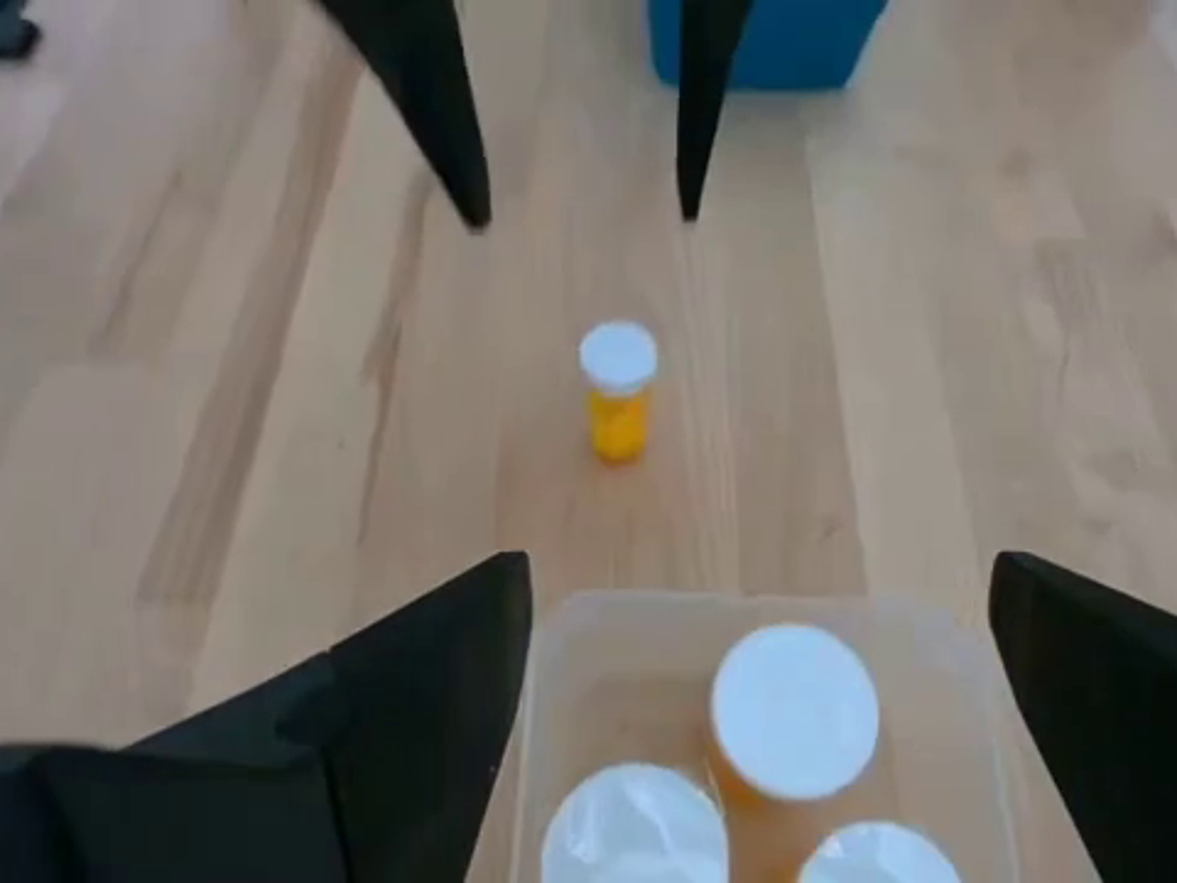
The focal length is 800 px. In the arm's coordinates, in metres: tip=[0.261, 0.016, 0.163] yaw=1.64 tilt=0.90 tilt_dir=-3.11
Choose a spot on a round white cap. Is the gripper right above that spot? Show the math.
Round white cap: at (795, 710)
Where the gripper would land: (704, 735)
Offset right in the picture: about 0.024 m
Offset up in the picture: about 0.006 m
Picture right, in the arm's axes = (cos(yaw), sin(yaw)) = (cos(1.64), sin(1.64)) = (-0.069, 0.998)
Picture up, in the arm's axes = (-sin(yaw), cos(yaw)) = (-0.998, -0.069)
Move = offset right * picture right + offset up * picture up = 0.024 * (-0.069, 0.998) + 0.006 * (-0.998, -0.069) = (-0.008, 0.024) m
Target = tip + move = (0.261, 0.016) + (-0.008, 0.024) = (0.253, 0.040) m
Length of the move = sqrt((-0.008)^2 + 0.024^2) = 0.025 m
Lined up (within 0.02 m)? 0.025 >= 0.02, so no
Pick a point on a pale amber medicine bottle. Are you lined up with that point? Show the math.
Pale amber medicine bottle: at (616, 344)
Where the gripper would land: (704, 735)
Offset right in the picture: about -0.027 m
Offset up in the picture: about 0.125 m
Picture right, in the arm's axes = (cos(yaw), sin(yaw)) = (cos(1.64), sin(1.64)) = (-0.069, 0.998)
Picture up, in the arm's axes = (-sin(yaw), cos(yaw)) = (-0.998, -0.069)
Move = offset right * picture right + offset up * picture up = -0.027 * (-0.069, 0.998) + 0.125 * (-0.998, -0.069) = (-0.123, -0.036) m
Target = tip + move = (0.261, 0.016) + (-0.123, -0.036) = (0.138, -0.020) m
Length of the move = sqrt((-0.123)^2 + (-0.036)^2) = 0.128 m
Lined up (within 0.02 m)? 0.128 >= 0.02, so no
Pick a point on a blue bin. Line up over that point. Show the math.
Blue bin: at (803, 45)
Where the gripper would land: (704, 735)
Offset right in the picture: about 0.057 m
Offset up in the picture: about 0.344 m
Picture right, in the arm's axes = (cos(yaw), sin(yaw)) = (cos(1.64), sin(1.64)) = (-0.069, 0.998)
Picture up, in the arm's axes = (-sin(yaw), cos(yaw)) = (-0.998, -0.069)
Move = offset right * picture right + offset up * picture up = 0.057 * (-0.069, 0.998) + 0.344 * (-0.998, -0.069) = (-0.347, 0.033) m
Target = tip + move = (0.261, 0.016) + (-0.347, 0.033) = (-0.086, 0.049) m
Length of the move = sqrt((-0.347)^2 + 0.033^2) = 0.349 m
Lined up already (within 0.02 m)? 0.349 >= 0.02, so no
